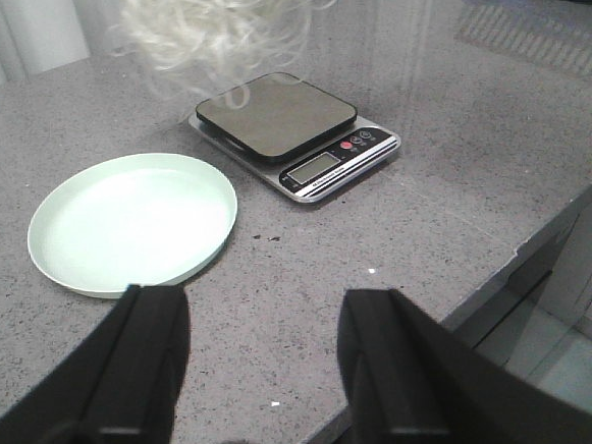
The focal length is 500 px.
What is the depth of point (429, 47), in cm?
73.3
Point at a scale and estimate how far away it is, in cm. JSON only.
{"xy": [291, 130], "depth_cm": 51.0}
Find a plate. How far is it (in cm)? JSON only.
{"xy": [135, 222], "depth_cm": 46.0}
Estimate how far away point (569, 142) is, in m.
0.536
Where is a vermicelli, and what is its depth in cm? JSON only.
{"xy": [210, 29], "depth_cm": 37.6}
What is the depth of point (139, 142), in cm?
57.3
